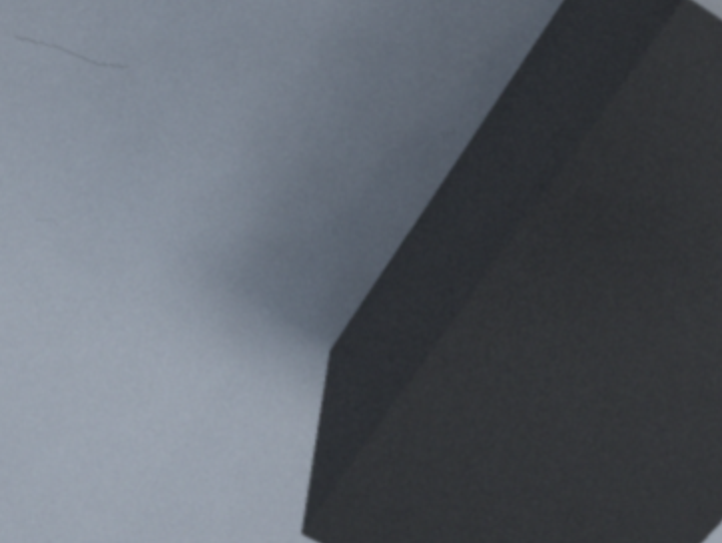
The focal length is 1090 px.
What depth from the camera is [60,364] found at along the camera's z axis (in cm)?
20.2

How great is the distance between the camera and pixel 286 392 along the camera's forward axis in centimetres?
20.2

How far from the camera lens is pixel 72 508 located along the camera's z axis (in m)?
0.214

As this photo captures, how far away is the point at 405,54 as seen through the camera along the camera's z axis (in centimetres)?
17.9

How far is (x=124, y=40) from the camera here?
7.07 inches

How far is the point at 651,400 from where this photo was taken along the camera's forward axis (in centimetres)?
13.6

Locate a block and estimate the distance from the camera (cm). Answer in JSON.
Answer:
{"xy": [617, 318], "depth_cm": 13.2}

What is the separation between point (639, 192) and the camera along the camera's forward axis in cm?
12.6
